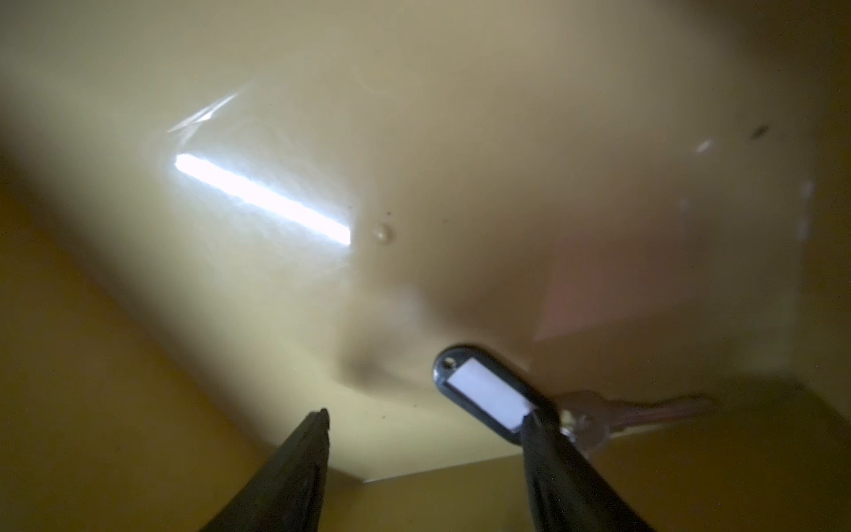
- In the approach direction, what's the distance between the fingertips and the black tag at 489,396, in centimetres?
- Something like 0.8 cm.
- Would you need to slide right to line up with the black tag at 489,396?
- yes
